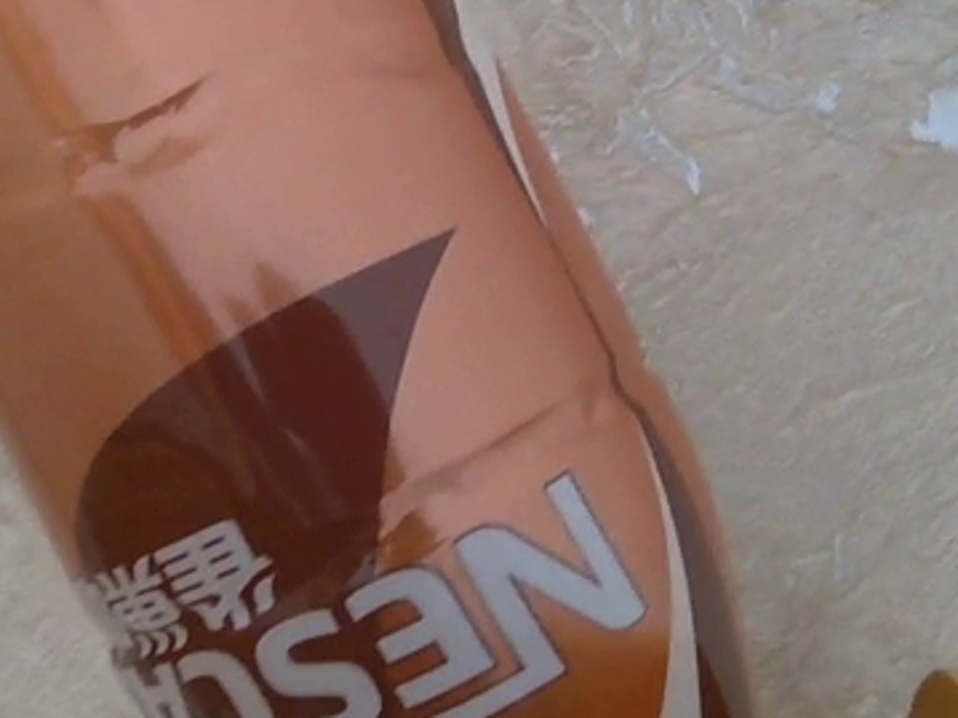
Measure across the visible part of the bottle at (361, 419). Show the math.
Real size ≈ 5.4 cm
Opposite edges: (65, 565), (616, 294)
Size in the image = √((616 − 65)² + (565 − 294)²) = 614 px
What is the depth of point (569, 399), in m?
0.083
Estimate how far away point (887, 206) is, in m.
0.129
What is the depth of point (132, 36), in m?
0.078
